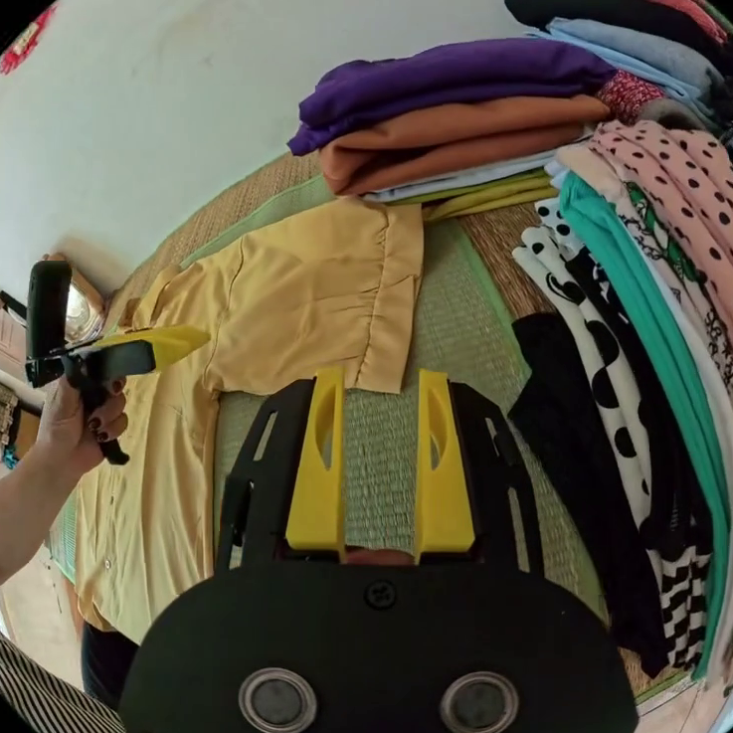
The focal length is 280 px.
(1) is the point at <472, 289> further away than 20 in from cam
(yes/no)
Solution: No
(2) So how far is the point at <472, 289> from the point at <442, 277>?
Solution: About 1.3 in
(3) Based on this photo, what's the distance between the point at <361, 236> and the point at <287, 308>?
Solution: About 4.1 in
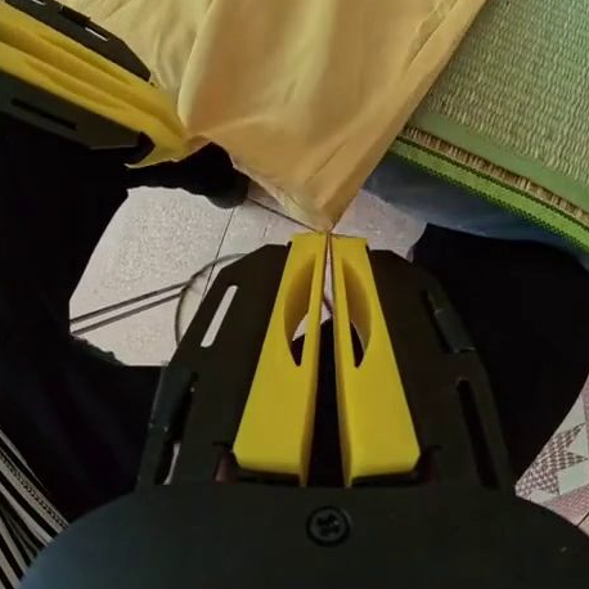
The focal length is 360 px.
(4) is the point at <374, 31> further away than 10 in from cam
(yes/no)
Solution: No
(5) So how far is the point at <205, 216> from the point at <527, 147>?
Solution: About 26.2 in
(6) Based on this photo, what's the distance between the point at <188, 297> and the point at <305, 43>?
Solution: About 26.6 in
